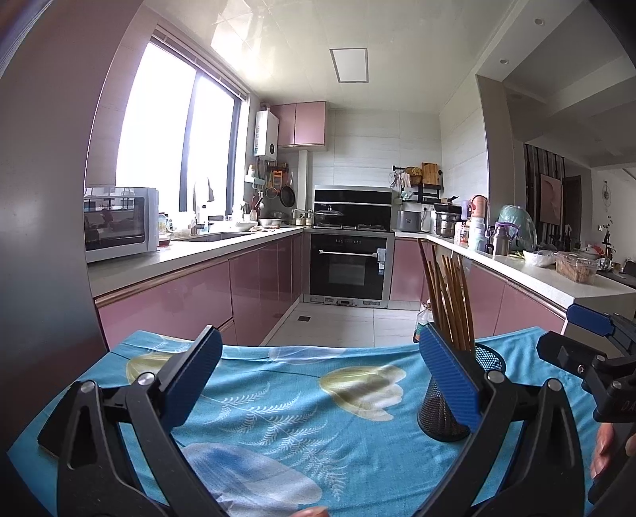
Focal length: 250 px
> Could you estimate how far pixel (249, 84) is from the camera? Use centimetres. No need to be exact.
Close to 202 cm.
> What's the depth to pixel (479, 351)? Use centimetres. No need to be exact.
About 24 cm.
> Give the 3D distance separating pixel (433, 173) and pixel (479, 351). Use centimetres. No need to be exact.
Roughly 286 cm.
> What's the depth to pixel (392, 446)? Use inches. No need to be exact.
Roughly 8 in from the viewpoint.
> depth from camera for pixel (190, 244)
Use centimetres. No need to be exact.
Approximately 109 cm.
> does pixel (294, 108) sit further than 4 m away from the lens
No
